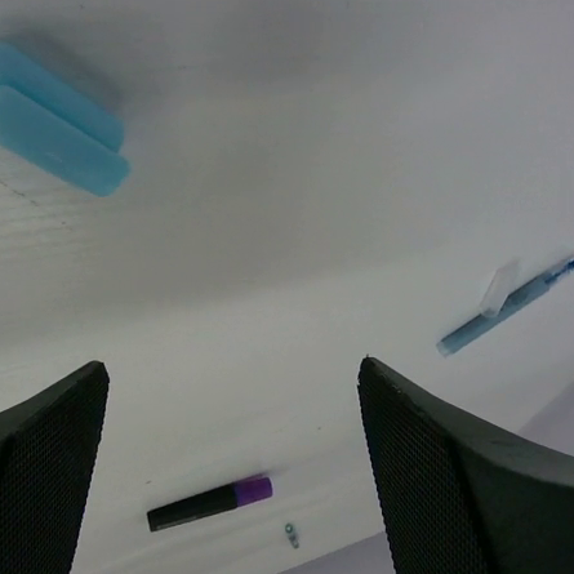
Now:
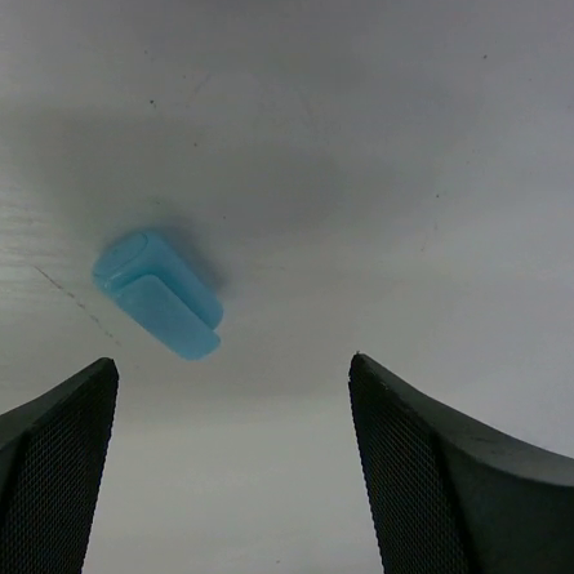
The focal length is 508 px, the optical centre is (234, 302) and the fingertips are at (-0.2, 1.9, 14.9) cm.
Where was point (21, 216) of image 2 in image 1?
out of view
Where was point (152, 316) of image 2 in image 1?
[31, 142]
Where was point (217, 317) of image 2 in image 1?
[116, 136]
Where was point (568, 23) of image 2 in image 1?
out of view
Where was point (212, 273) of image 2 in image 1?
[102, 88]
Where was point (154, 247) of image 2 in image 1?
out of view
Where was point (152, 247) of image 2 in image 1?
out of view
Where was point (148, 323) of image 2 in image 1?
[30, 152]
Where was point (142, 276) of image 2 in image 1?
out of view
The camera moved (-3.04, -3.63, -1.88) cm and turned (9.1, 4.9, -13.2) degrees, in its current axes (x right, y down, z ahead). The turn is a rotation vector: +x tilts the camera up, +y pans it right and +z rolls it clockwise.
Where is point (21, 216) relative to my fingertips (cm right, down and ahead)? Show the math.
Same point in image 1: out of view, so can't triangulate
Estimated depth ≈ 13.3 cm
Right of the camera = (x - centre x) × depth / focal length = (21 - 234) × 13.3 / 508 = -5.6 cm
Down from the camera = (y - centre y) × depth / focal length = (216 - 302) × 13.3 / 508 = -2.3 cm
From the fingertips = (right, down, depth) - fingertips = (-5.6, -2.3, 13.3) - (-0.2, 1.9, 14.9) = (-5.4, -4.2, -1.6) cm
Between the fingers? no
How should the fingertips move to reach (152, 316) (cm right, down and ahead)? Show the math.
Same point in image 1: (31, 142)
Lens distortion: small
Corrected for the turn = (31, 142) rotated by (-9.1, -4.9, 13.2) degrees = (22, 177)
Shift in y = 177 - 316 = -139 px
Pixels from centre = 177 - 302 = -125 px
Depth = (focal length × move down - pixels from centre × move ahead) / shift = (508 × (-3.63) - (-125) × (-1.88)) / (-139) = (-1844.04 - 235) / (-139) = -2079.04 / (-139) = 15.0 cm
Right of the camera = (x - centre x) × depth / focal length = (152 - 234) × 15.0 / 508 = -2.4 cm
Down from the camera = (y - centre y) × depth / focal length = (316 - 302) × 15.0 / 508 = 0.4 cm
From the fingertips = (right, down, depth) - fingertips = (-2.4, 0.4, 15.0) - (-0.2, 1.9, 14.9) = (-2.2, -1.5, 0.1) cm
Between the fingers? maybe
